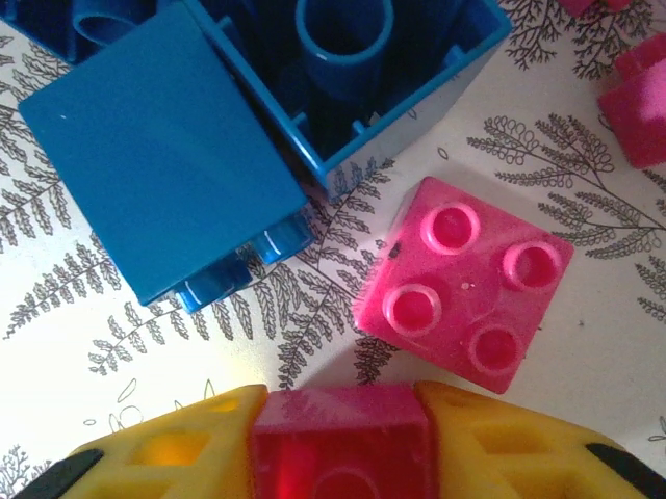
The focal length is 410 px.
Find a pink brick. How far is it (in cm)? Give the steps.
Location: (459, 293)
Edges: (386, 247), (539, 322)
Apparent size = √((539 − 386)² + (322 − 247)²) = 170 px
Actual size ≈ 3.1 cm
Depth = focal length × actual size / apparent size = 410 × 3.1 / 170 = 7.5 cm
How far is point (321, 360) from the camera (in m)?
0.095
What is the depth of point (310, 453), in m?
0.067
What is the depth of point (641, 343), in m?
0.094
